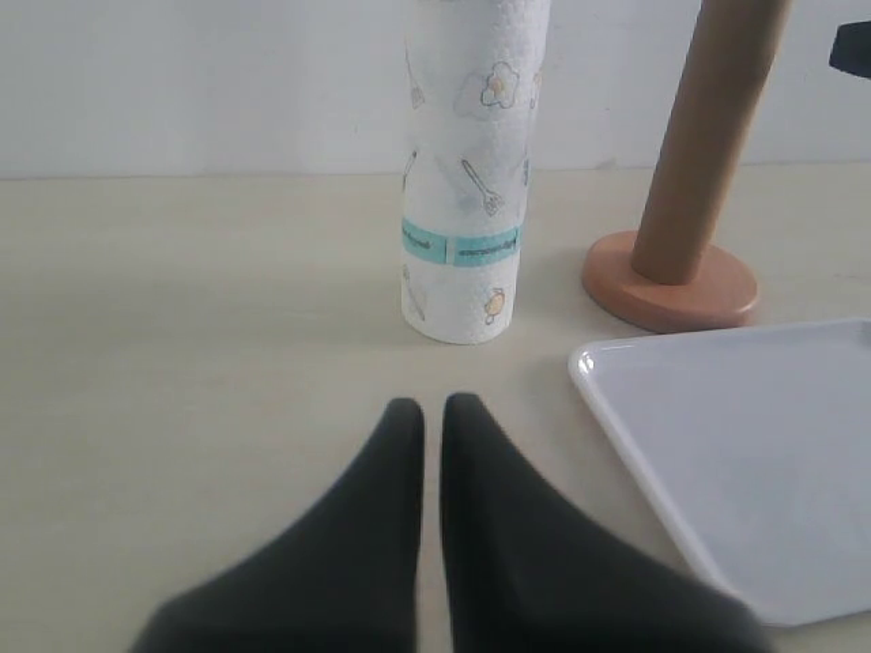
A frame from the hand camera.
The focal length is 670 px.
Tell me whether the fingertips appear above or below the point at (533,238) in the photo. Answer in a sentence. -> The fingertips appear below the point at (533,238) in the photo.
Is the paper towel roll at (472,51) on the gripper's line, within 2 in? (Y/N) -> N
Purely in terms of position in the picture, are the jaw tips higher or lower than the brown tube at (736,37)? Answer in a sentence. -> In the picture, the jaw tips appear lower than the brown tube at (736,37).
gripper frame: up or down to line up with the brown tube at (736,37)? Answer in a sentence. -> Shift up.
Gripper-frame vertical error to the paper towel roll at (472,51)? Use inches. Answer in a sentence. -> Move the gripper 2.7 in up.
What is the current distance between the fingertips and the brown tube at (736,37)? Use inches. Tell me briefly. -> 14.3 in away.
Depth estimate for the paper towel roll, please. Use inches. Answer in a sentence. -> That's 13.6 in.
